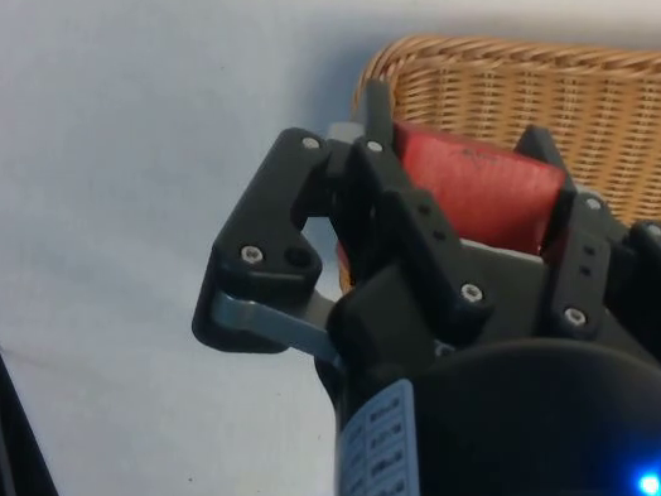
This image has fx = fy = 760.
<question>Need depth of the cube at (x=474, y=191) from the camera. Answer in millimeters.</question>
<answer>The distance between the lens and the cube at (x=474, y=191) is 193 mm.</answer>
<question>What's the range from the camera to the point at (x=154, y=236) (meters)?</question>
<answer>The distance from the camera to the point at (x=154, y=236) is 0.524 m.</answer>
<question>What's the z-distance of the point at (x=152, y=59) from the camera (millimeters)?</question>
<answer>The camera sees the point at (x=152, y=59) at a depth of 440 mm.</answer>
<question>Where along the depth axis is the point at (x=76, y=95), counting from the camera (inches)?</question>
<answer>From the viewpoint of this photo, the point at (x=76, y=95) is 17.9 in away.</answer>
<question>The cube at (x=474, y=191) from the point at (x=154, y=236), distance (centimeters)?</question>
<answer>From the cube at (x=474, y=191) to the point at (x=154, y=236) it is 36.6 cm.</answer>
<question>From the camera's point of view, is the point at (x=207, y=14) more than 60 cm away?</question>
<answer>No</answer>
